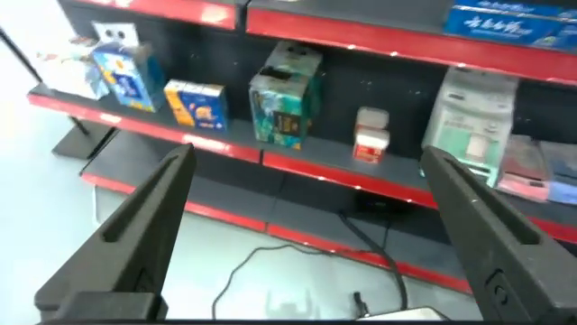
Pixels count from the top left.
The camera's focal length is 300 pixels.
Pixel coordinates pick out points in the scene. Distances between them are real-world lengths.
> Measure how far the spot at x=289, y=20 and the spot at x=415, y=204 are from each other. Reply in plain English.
That's roughly 0.858m.
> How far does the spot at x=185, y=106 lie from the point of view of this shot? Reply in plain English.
The depth is 0.809m.
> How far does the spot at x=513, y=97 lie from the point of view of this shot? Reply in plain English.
About 0.753m from the camera.
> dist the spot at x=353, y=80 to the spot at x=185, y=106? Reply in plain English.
Estimated: 0.479m.
